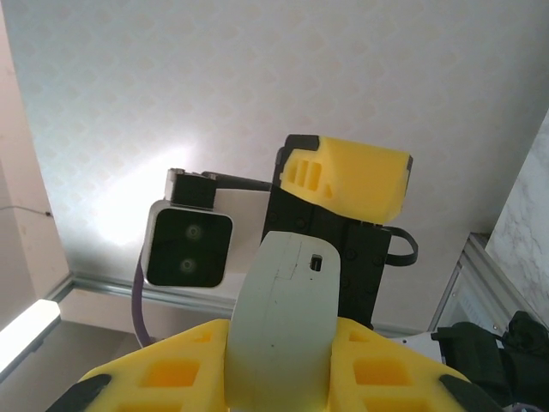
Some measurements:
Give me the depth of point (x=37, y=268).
79.5 inches.

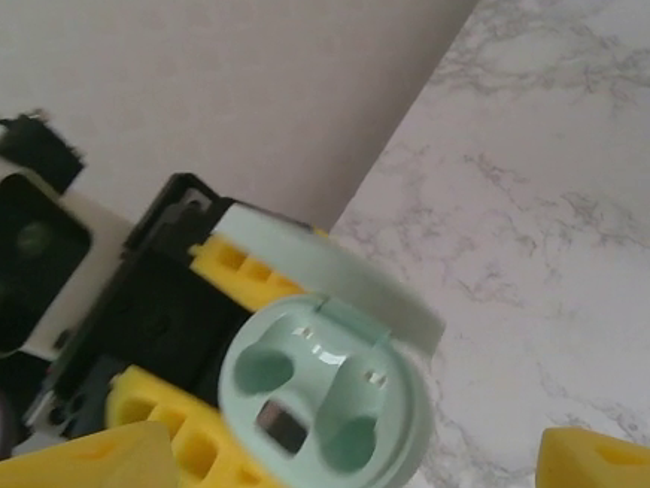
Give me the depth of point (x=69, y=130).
24.6 inches.

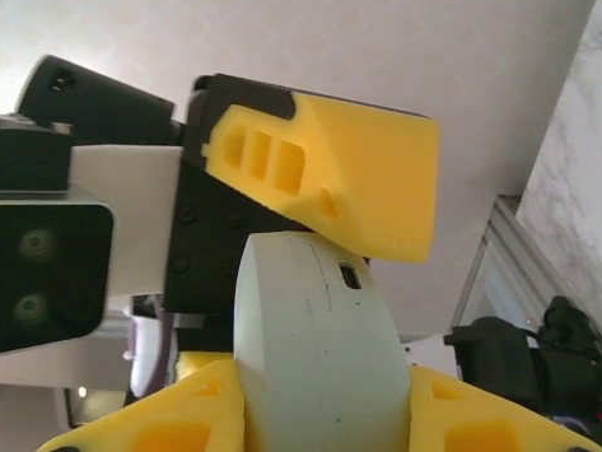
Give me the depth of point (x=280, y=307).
3.1 inches.

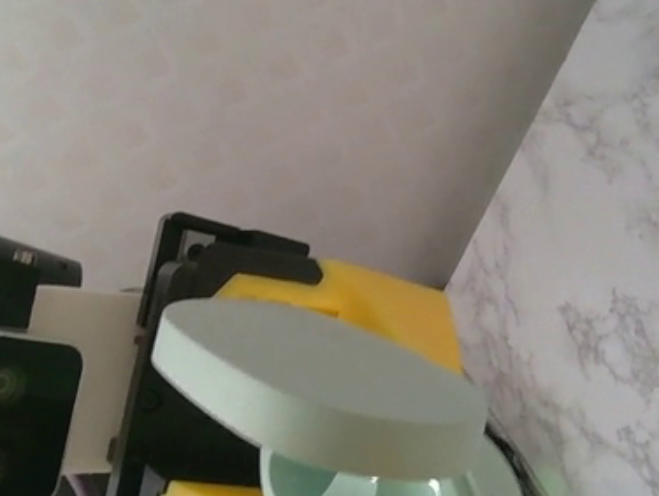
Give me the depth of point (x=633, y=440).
18.0 inches.

